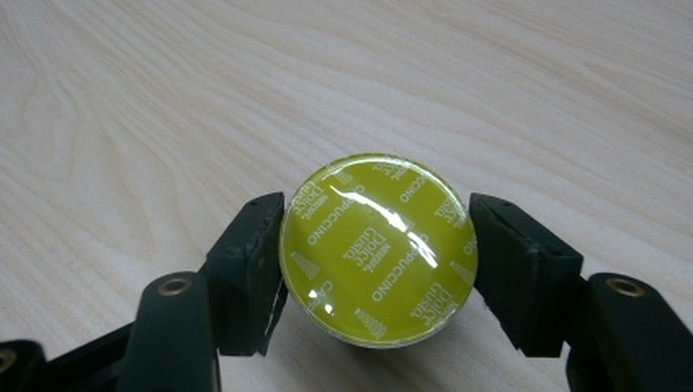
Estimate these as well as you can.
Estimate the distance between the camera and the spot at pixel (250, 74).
7 in

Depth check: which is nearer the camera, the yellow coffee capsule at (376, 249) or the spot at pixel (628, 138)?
the yellow coffee capsule at (376, 249)

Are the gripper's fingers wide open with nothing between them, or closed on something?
Closed on something

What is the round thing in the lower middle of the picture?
A coffee capsule

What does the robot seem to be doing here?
Grasping a coffee capsule

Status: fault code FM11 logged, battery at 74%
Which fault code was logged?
FM11

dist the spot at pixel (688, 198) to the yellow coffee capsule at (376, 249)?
5 in

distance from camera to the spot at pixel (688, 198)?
5 in

